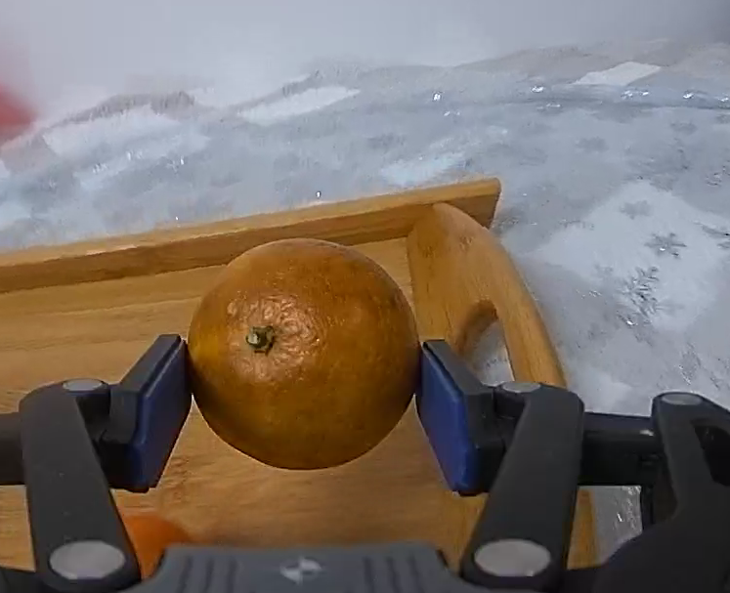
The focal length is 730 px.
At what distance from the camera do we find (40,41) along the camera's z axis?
0.599 metres

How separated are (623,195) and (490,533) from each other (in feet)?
0.985

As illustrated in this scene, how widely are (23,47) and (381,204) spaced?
47.8 centimetres

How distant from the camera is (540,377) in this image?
19.4 cm

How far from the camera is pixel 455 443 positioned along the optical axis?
0.110 meters

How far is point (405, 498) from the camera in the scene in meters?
0.212

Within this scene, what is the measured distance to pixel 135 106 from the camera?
0.596 meters

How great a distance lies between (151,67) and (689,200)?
0.485 meters

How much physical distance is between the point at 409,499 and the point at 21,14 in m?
0.589

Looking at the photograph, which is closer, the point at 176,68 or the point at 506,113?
the point at 506,113

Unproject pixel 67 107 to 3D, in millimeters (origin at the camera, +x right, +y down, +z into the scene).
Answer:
(-285, -176, 640)

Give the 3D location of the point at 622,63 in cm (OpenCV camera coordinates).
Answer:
(19.7, -16.9, 50.6)

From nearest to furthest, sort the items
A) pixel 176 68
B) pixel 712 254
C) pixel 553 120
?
1. pixel 712 254
2. pixel 553 120
3. pixel 176 68

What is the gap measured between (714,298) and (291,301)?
0.662ft

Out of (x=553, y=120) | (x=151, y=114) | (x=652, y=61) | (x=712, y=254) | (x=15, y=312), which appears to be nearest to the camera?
(x=712, y=254)

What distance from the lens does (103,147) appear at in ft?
1.652

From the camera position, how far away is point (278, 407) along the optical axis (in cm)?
13.0

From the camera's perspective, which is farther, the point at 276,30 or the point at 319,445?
the point at 276,30

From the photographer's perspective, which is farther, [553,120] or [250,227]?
[553,120]

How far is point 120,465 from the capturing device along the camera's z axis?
9.9cm

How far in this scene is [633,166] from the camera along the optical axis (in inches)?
14.16

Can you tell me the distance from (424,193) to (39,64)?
0.481 m

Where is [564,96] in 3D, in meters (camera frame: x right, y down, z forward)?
(0.130, -0.125, 0.442)
